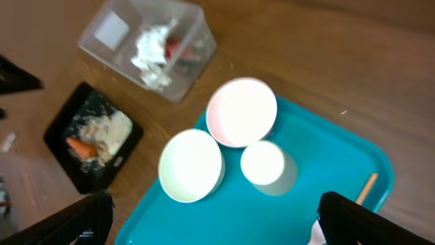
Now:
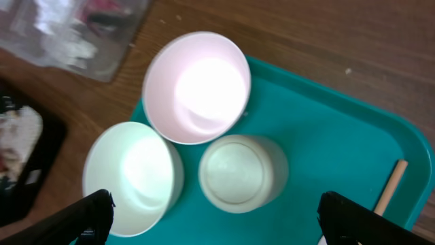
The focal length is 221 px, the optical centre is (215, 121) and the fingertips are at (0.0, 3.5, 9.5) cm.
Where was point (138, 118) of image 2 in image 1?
[200, 126]
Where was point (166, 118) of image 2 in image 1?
[219, 128]
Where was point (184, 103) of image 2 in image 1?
[231, 122]
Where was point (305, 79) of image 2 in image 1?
[313, 114]
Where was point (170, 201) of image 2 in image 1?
[216, 181]
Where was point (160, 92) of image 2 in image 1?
[217, 112]
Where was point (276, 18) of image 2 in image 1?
[298, 73]
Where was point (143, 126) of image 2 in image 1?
[203, 132]
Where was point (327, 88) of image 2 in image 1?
[327, 121]
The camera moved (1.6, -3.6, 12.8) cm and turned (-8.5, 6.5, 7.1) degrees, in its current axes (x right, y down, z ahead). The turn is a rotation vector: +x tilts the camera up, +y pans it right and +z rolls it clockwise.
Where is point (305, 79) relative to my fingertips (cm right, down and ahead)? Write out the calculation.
In image 1: (313, 114)
Lens distortion: small
Without the rotation = (313, 114) rotated by (8.5, -6.5, -7.1) degrees = (282, 71)
Parallax in x = 282 − 305 = -23 px
Pixels from centre = 282 − 215 = 67 px
Depth = (focal length × move right − pixels from centre × move ahead) ÷ parallax = (221 × 1.6 − 67 × 12.8) ÷ (-23) = (353.6 − 857.6) ÷ (-23) = -504 ÷ (-23) = 21.9 cm
Right of the camera = (x − centre x) × depth ÷ focal length = (305 − 215) × 21.9 ÷ 221 = 8.9 cm
Down from the camera = (y − centre y) × depth ÷ focal length = (79 − 121) × 21.9 ÷ 221 = -4.2 cm
From the fingertips = (right, down, depth) − fingertips = (8.9, -4.2, 21.9) − (0.0, 3.5, 9.5) = (8.9, -7.7, 12.4) cm
Is that point where the fingertips would close? no
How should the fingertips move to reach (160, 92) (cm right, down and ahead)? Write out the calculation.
In image 1: (217, 112)
Lens distortion: small
Without the rotation = (217, 112) rotated by (8.5, -6.5, -7.1) degrees = (188, 80)
Parallax in x = 188 − 160 = 28 px
Pixels from centre = 188 − 215 = -27 px
Depth = (focal length × move right − pixels from centre × move ahead) ÷ parallax = (221 × 1.6 − (-27) × 12.8) ÷ 28 = (353.6 − (-345.6)) ÷ 28 = 699.2 ÷ 28 = 25.0 cm
Right of the camera = (x − centre x) × depth ÷ focal length = (160 − 215) × 25.0 ÷ 221 = -6.2 cm
Down from the camera = (y − centre y) × depth ÷ focal length = (92 − 121) × 25.0 ÷ 221 = -3.3 cm
From the fingertips = (right, down, depth) − fingertips = (-6.2, -3.3, 25.0) − (0.0, 3.5, 9.5) = (-6.2, -6.8, 15.5) cm
Is that point where the fingertips would close? no
